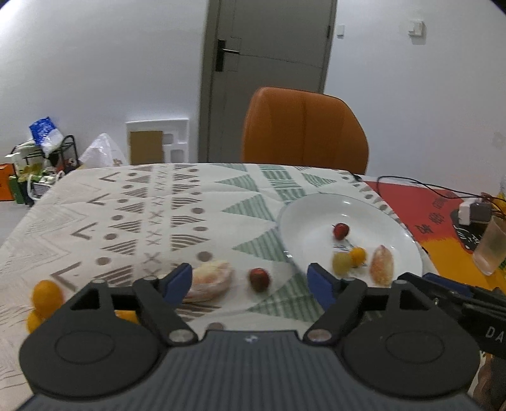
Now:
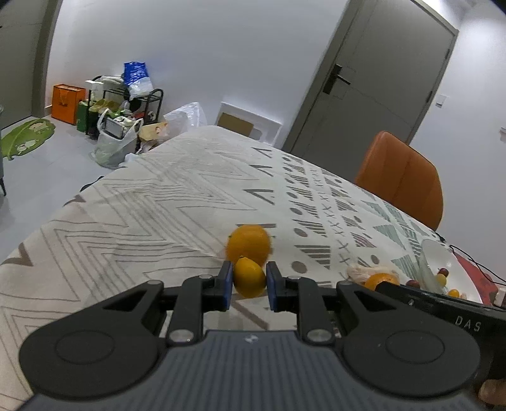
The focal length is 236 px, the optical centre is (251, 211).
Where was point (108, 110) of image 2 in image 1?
[32, 175]
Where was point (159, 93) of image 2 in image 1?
[70, 139]
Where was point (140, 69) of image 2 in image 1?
[45, 125]
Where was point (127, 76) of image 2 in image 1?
[36, 137]
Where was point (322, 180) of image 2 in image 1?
[169, 179]
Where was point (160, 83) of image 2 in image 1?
[69, 129]
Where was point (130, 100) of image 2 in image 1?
[47, 157]
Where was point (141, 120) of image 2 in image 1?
[61, 172]
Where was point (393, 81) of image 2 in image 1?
[284, 31]
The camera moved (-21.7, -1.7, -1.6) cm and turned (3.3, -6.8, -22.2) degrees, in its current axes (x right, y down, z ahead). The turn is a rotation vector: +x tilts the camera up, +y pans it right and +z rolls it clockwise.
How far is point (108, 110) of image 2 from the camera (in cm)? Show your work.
In image 1: (32, 175)
Lens distortion: too large to triangulate
Depth by eye ≈ 134.4 cm
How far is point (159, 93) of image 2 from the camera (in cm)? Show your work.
In image 1: (70, 139)
Lens distortion: too large to triangulate
Depth by eye ≈ 155.9 cm
